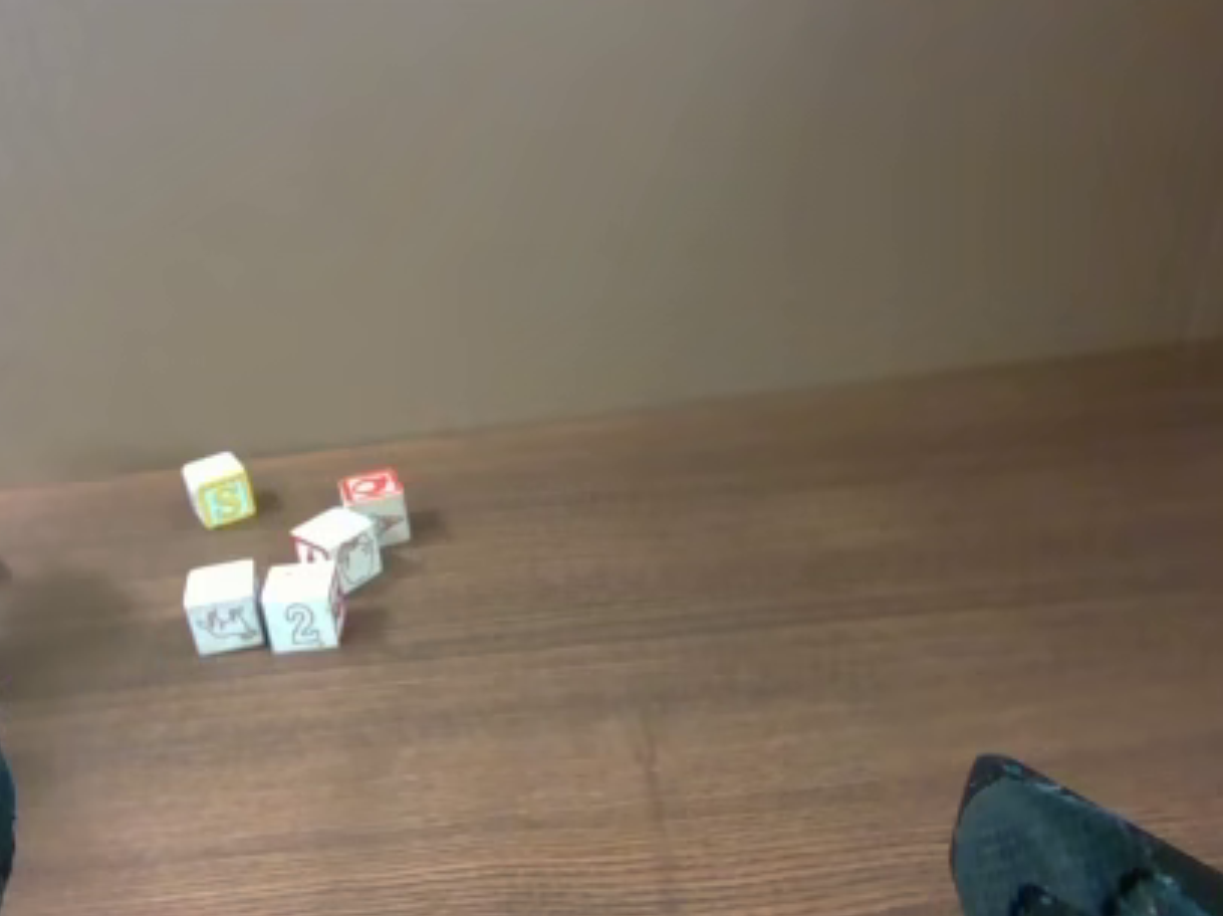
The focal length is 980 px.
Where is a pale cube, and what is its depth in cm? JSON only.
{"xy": [302, 598], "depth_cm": 43.3}
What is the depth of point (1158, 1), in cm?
56.7
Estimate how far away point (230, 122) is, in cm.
56.0
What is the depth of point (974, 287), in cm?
63.2
